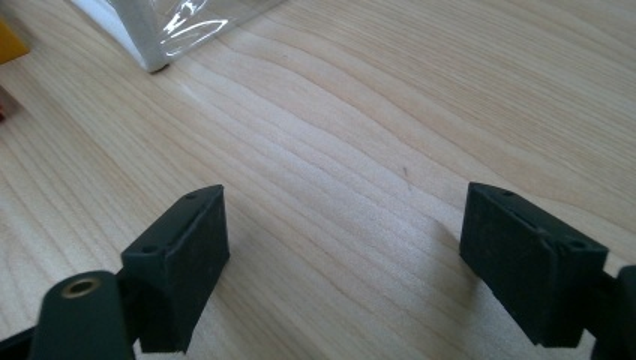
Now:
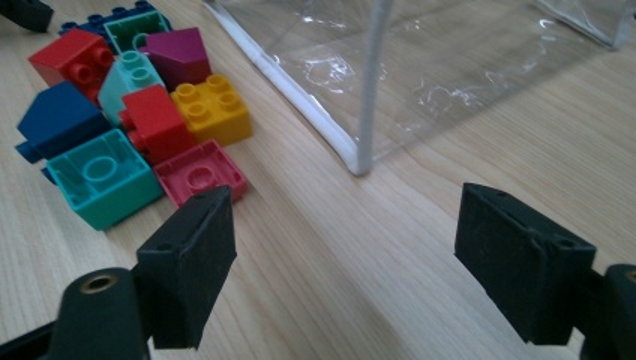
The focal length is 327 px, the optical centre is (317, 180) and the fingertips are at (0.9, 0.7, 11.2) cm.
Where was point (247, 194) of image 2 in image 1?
[12, 115]
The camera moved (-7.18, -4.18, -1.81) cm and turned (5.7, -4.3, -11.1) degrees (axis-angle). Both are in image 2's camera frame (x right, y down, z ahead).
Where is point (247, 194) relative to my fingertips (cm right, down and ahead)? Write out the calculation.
Match in image 1: (12, 115)
Lens distortion: small
Without the rotation = (12, 115) rotated by (-5.7, 4.3, 11.1) degrees = (74, 101)
Shift in x = 74 - 247 = -173 px
Pixels from centre = 74 - 317 = -243 px
Depth = (focal length * move right - pixels from centre * move ahead) / shift = (327 * (-7.18) - (-243) * (-1.81)) / (-173) = (-2347.86 - 439.83) / (-173) = -2787.69 / (-173) = 16.1 cm
Right of the camera = (x - centre x) * depth / focal length = (247 - 317) * 16.1 / 327 = -3.4 cm
Down from the camera = (y - centre y) * depth / focal length = (194 - 180) * 16.1 / 327 = 0.7 cm
Offset = (right, down, depth) - fingertips = (-3.4, 0.7, 16.1) - (0.9, 0.7, 11.2) = (-4.3, 0.0, 4.9) cm
Between the fingers? no
